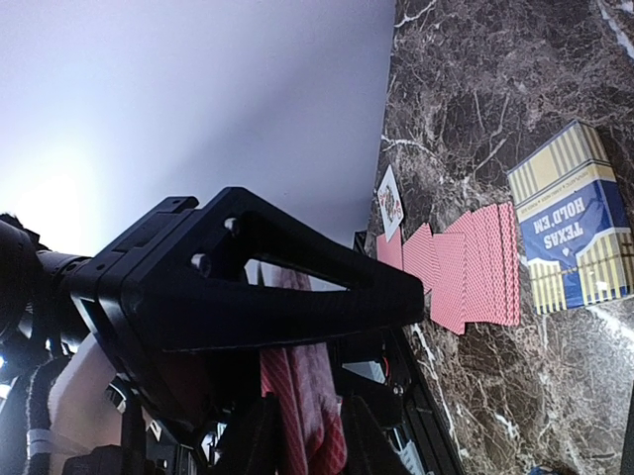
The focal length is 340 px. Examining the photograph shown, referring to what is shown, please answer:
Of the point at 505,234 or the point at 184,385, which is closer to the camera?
the point at 184,385

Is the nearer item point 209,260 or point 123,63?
point 209,260

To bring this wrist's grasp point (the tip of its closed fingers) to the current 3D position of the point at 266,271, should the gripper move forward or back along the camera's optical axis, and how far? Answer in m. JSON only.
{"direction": "forward", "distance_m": 0.026}

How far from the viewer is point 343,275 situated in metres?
0.104

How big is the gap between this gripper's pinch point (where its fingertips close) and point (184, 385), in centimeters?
4.3

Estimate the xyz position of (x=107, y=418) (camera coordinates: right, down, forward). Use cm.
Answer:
(-7.1, 6.3, 9.3)

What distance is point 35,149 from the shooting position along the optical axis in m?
0.437

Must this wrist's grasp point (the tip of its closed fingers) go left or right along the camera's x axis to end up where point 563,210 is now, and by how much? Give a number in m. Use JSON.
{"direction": "right", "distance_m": 0.133}

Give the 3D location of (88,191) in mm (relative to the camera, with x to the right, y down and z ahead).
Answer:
(-379, -80, 499)

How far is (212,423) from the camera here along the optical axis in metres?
0.121

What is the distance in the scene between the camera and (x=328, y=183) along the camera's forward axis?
0.552 meters

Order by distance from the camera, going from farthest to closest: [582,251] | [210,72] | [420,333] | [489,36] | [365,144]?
[365,144] > [210,72] > [420,333] > [489,36] > [582,251]

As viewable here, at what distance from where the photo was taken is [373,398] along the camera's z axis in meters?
0.129

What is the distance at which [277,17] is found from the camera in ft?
1.311

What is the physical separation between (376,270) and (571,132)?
0.442 feet

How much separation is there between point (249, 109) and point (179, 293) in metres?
0.443

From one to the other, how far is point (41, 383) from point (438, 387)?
0.331 m

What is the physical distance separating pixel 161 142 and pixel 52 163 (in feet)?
0.699

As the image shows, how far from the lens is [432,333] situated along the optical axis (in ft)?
1.071

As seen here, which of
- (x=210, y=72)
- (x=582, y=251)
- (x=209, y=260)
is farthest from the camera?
(x=210, y=72)

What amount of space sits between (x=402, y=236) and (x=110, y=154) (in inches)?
18.05

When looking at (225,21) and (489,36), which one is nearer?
(489,36)

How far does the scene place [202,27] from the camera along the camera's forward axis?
395mm

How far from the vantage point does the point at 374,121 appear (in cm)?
50.0

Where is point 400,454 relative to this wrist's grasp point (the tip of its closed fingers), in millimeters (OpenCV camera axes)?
(118, 225, 269)

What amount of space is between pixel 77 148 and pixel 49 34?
0.199 meters

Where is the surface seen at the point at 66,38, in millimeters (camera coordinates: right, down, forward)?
(-363, -301, 359)
